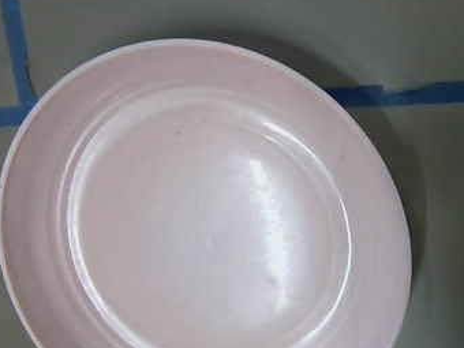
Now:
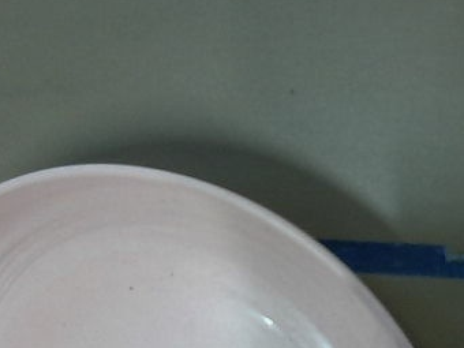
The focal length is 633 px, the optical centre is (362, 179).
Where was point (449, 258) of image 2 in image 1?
[385, 93]
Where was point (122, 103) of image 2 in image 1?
[162, 7]
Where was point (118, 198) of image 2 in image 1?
[169, 67]
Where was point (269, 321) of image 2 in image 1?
[274, 144]
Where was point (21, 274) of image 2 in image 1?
[98, 130]
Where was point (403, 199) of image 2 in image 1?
[354, 57]
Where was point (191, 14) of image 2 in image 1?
out of view
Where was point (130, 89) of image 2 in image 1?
out of view
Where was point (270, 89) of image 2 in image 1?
out of view
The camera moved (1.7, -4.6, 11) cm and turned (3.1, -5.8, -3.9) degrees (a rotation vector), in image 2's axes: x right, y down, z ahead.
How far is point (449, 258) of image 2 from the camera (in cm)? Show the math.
In image 1: (385, 93)
Lens distortion: small
With the camera's turn undone = (385, 93) rotated by (-3.1, 5.8, 3.9) degrees = (454, 131)
Disparity in y = 131 − 258 = -127 px
Pixels from centre = 131 − 179 = -48 px
Depth = (focal length × move down − pixels from centre × move ahead) ÷ disparity = (633 × (-4.6) − (-48) × 11) ÷ (-127) = (-2911.8 − (-528)) ÷ (-127) = -2383.8 ÷ (-127) = 18.8 cm
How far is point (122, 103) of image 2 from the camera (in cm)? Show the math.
In image 1: (162, 7)
Lens distortion: small
With the camera's turn undone = (162, 7) rotated by (-3.1, 5.8, 3.9) degrees = (243, 37)
Disparity in x = 243 − 122 = 121 px
Pixels from centre = 243 − 362 = -119 px
Depth = (focal length × move right − pixels from centre × move ahead) ÷ disparity = (633 × 1.7 − (-119) × 11) ÷ 121 = (1076.1 − (-1309)) ÷ 121 = 2385.1 ÷ 121 = 19.7 cm
